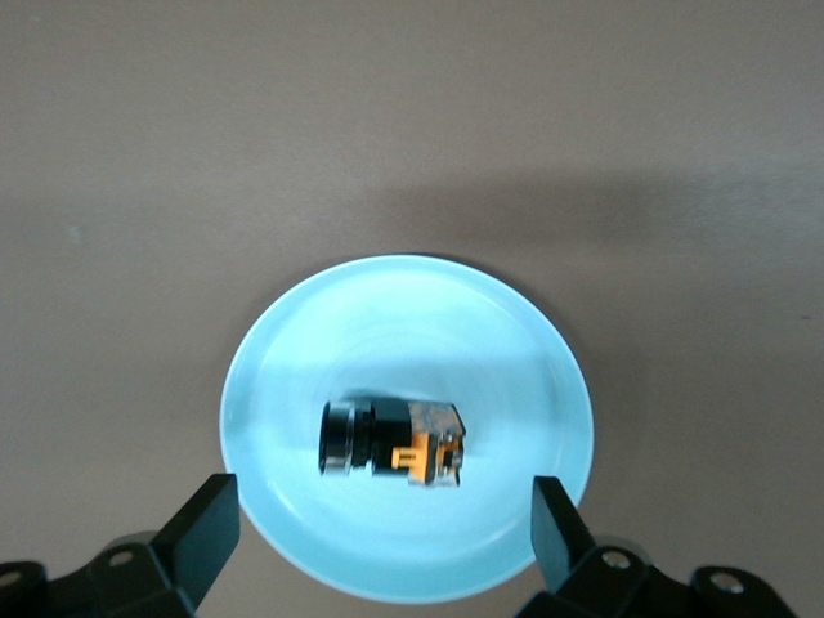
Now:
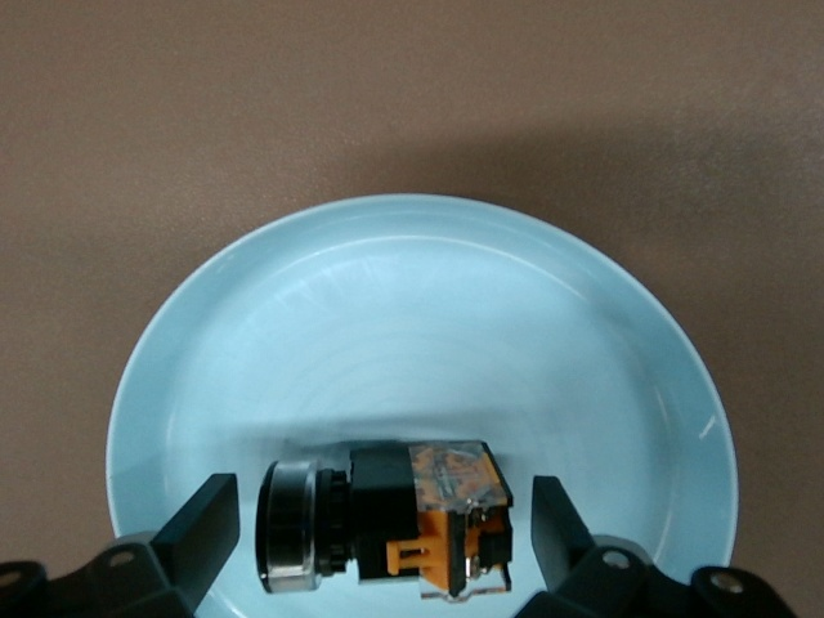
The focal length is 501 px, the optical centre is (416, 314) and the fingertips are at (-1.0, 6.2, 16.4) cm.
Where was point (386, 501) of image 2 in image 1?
[394, 427]
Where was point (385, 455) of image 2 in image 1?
[393, 404]
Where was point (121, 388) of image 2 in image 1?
[239, 351]
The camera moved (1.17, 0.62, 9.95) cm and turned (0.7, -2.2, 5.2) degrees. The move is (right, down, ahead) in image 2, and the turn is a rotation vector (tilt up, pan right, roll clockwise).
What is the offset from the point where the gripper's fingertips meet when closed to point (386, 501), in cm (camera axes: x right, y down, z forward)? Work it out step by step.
Same point in image 1: (394, 427)
Lens distortion: small
Corrected for the turn = (394, 427) rotated by (-0.7, 2.2, -5.2) degrees = (424, 434)
Parallax in y = 434 - 501 = -67 px
Pixels from centre = 434 - 314 = 120 px
Depth = (focal length * move down - pixels from centre * move ahead) / parallax = (501 * 0.62 - 120 * 9.95) / (-67) = (310.62 - 1194) / (-67) = -883.38 / (-67) = 13.2 cm
Right of the camera = (x - centre x) * depth / focal length = (386 - 416) * 13.2 / 501 = -0.8 cm
Down from the camera = (y - centre y) * depth / focal length = (501 - 314) * 13.2 / 501 = 4.9 cm
Offset = (right, down, depth) - fingertips = (-0.8, 4.9, 13.2) - (-1.0, 6.2, 16.4) = (0.2, -1.3, -3.2) cm
If I closed now, would that point be between the fingertips? maybe
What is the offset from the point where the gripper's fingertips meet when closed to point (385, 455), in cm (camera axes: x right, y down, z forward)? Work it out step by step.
Same point in image 1: (393, 404)
Lens distortion: small
Corrected for the turn = (393, 404) rotated by (-0.7, 2.2, -5.2) degrees = (421, 411)
Parallax in y = 411 - 455 = -44 px
Pixels from centre = 411 - 314 = 97 px
Depth = (focal length * move down - pixels from centre * move ahead) / parallax = (501 * 0.62 - 97 * 9.95) / (-44) = (310.62 - 965.15) / (-44) = -654.53 / (-44) = 14.9 cm
Right of the camera = (x - centre x) * depth / focal length = (385 - 416) * 14.9 / 501 = -0.9 cm
Down from the camera = (y - centre y) * depth / focal length = (455 - 314) * 14.9 / 501 = 4.2 cm
Offset = (right, down, depth) - fingertips = (-0.9, 4.2, 14.9) - (-1.0, 6.2, 16.4) = (0.1, -2.0, -1.5) cm
If I closed now, would that point be between the fingertips? no
